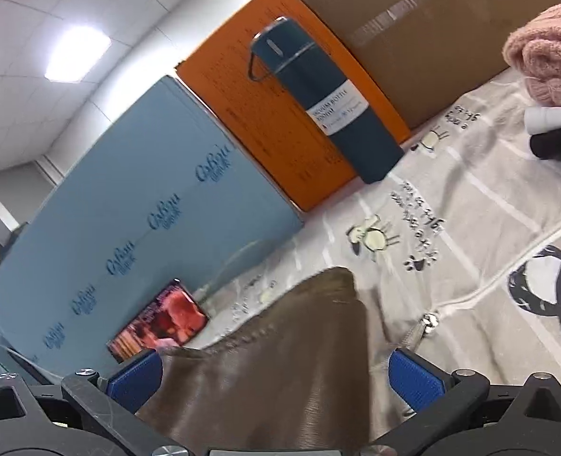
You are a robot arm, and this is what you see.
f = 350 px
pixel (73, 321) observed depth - 44.7 centimeters
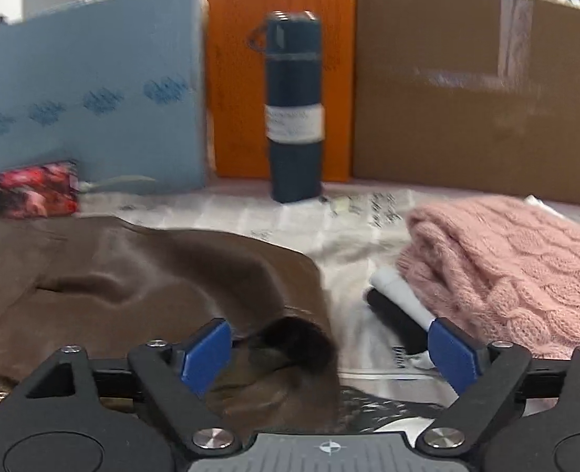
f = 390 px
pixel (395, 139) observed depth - 50.2 centimeters
